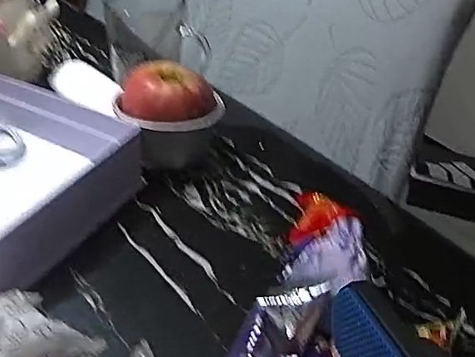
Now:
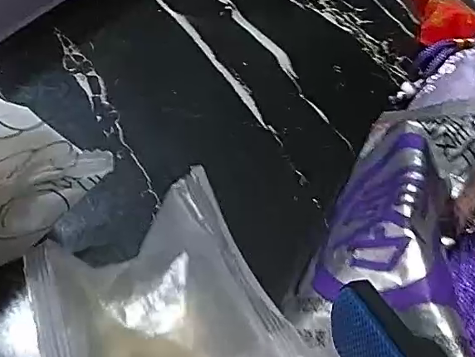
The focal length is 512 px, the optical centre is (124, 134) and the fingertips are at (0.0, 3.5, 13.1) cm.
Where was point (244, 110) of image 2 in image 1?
[183, 304]
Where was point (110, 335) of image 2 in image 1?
out of view
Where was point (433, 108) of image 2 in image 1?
[289, 284]
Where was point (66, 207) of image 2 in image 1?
out of view
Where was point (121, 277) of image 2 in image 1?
out of view
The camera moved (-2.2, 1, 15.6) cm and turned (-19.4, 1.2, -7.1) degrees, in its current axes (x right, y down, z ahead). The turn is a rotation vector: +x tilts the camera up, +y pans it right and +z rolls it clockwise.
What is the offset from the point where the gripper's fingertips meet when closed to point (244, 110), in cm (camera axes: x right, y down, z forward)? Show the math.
In image 1: (183, 304)
Lens distortion: small
Without the rotation = (183, 304) rotated by (19.4, -1.2, 7.1) degrees = (159, 130)
Disparity in x = 159 - 244 = -85 px
Pixels from centre = 159 - 124 = 35 px
Depth = (focal length * move right - pixels from centre * move ahead) / disparity = (512 * (-2.2) - 35 * 15.6) / (-85) = (-1126.4 - 546) / (-85) = -1672.4 / (-85) = 19.7 cm
Right of the camera = (x - centre x) * depth / focal length = (244 - 124) * 19.7 / 512 = 4.6 cm
Down from the camera = (y - centre y) * depth / focal length = (110 - 134) * 19.7 / 512 = -0.9 cm
Offset = (right, down, depth) - fingertips = (4.6, -0.9, 19.7) - (0.0, 3.5, 13.1) = (4.6, -4.4, 6.6) cm
Would closing now pinch that exact spot? no
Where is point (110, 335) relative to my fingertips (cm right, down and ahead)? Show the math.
In image 1: out of view, so can't triangulate
Depth by eye: about 13.7 cm
Right of the camera: about -0.4 cm
Down from the camera: about 5.7 cm
Offset = (right, down, depth) - fingertips = (-0.4, 5.7, 13.7) - (0.0, 3.5, 13.1) = (-0.4, 2.2, 0.6) cm
Would closing now pinch that exact spot? no
